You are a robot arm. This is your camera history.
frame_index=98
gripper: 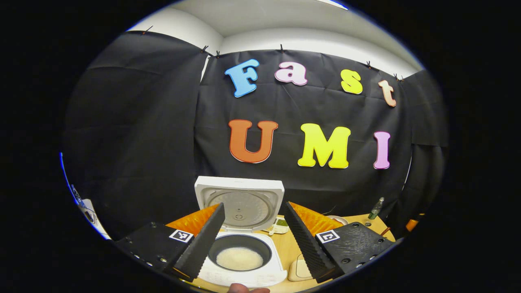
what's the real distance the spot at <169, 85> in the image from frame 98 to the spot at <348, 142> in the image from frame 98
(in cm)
119.8 centimetres.
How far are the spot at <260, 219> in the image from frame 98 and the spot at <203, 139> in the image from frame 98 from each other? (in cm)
69.1 centimetres.
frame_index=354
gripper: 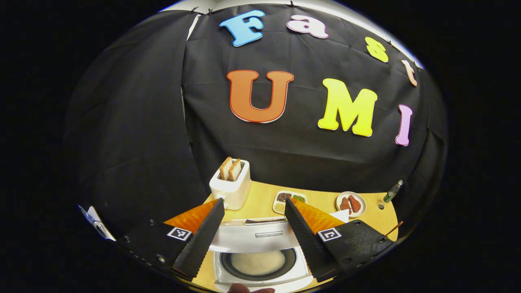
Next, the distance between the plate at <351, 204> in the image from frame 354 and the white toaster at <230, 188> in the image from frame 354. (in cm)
59.6 centimetres.
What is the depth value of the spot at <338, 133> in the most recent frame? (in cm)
56.8 centimetres.
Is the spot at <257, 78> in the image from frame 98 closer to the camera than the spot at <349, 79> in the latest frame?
No.
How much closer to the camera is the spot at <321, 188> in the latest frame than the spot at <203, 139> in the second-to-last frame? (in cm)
10.8 centimetres.
